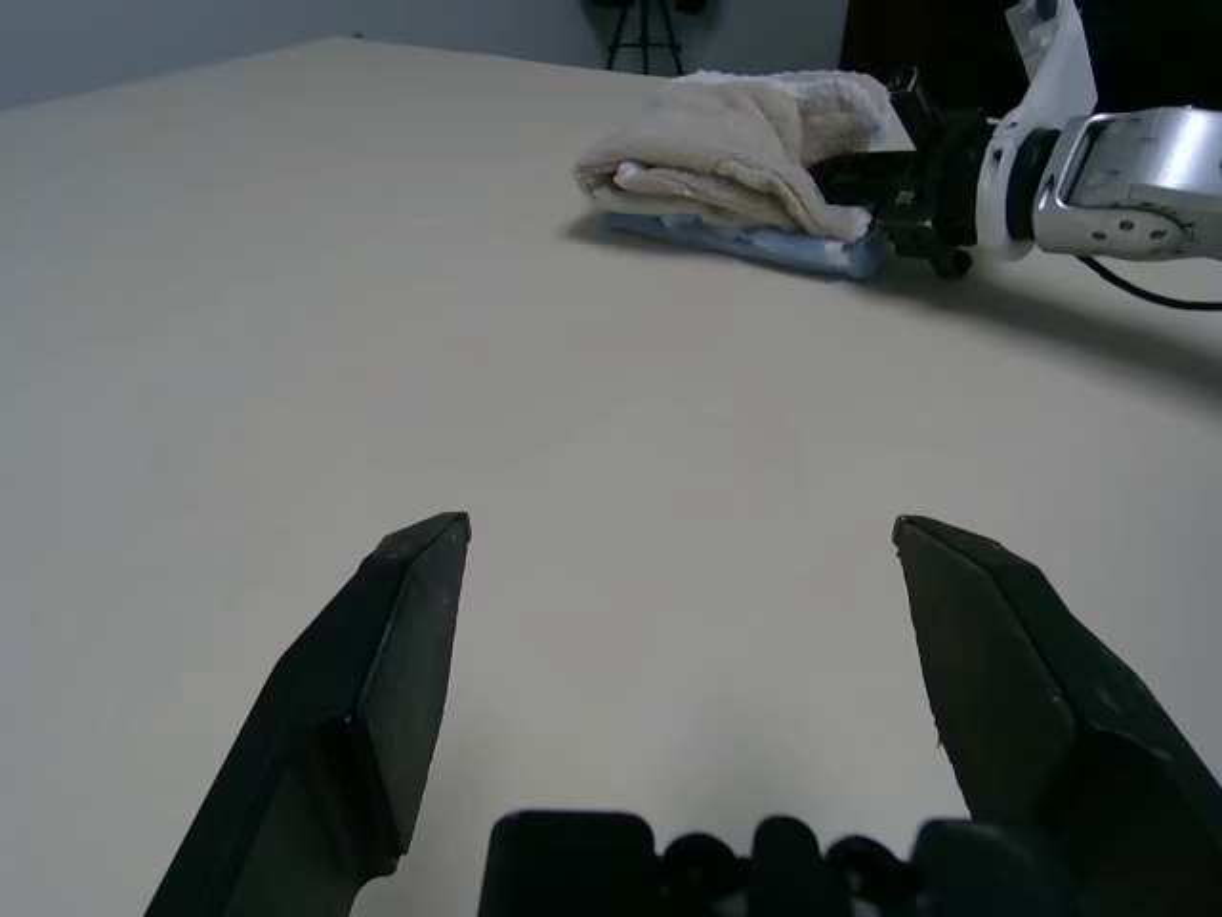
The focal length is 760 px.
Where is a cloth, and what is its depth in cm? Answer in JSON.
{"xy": [722, 148], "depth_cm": 41.6}
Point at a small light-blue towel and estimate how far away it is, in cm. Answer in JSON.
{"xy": [804, 253], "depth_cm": 45.0}
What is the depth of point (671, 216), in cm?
47.8
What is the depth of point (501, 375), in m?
0.406
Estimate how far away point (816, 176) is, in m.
0.447
